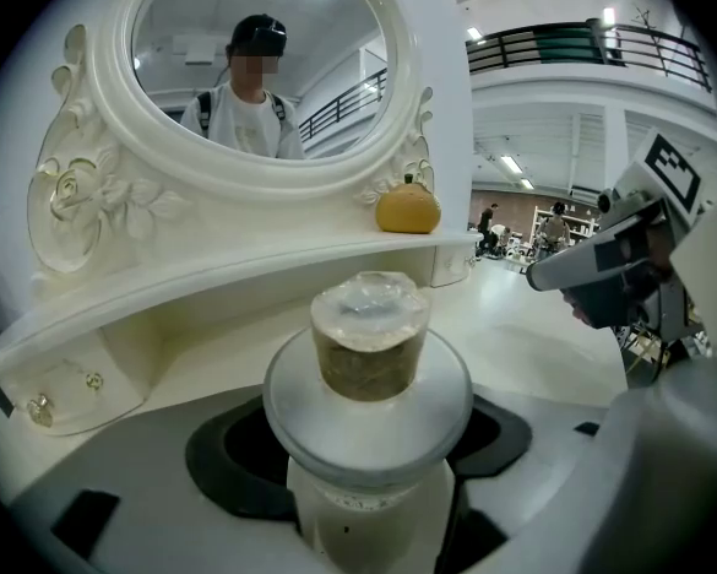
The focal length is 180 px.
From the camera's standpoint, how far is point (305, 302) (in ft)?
0.81

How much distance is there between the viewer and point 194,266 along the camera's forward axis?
0.10m

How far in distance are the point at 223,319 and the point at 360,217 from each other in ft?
0.81

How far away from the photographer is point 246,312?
21.4 centimetres

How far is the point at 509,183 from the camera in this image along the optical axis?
395.2 centimetres

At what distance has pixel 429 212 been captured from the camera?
24.4 cm

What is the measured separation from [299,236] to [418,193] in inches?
6.75

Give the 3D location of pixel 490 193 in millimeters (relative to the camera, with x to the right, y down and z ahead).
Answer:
(3978, -2872, 4521)

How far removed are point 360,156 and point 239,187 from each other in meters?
0.17

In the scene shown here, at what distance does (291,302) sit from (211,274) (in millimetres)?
147

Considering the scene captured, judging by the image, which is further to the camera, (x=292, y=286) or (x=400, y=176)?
(x=400, y=176)

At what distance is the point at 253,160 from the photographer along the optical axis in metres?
0.17

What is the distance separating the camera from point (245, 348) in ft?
0.53

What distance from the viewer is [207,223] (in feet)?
0.55

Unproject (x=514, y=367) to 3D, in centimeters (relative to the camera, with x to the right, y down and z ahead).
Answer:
(14.8, 7.6, 13.5)

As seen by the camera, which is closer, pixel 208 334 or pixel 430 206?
pixel 208 334

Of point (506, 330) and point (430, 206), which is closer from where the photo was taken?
point (506, 330)

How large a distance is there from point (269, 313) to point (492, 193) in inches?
259.65

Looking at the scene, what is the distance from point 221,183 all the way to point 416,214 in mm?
238

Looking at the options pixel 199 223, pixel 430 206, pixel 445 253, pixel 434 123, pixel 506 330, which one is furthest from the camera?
pixel 434 123

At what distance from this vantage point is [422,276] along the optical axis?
311mm

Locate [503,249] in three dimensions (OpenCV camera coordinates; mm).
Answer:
(4279, -1134, 4583)

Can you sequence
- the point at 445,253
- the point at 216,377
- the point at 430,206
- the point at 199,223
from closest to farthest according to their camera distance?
the point at 216,377
the point at 199,223
the point at 430,206
the point at 445,253
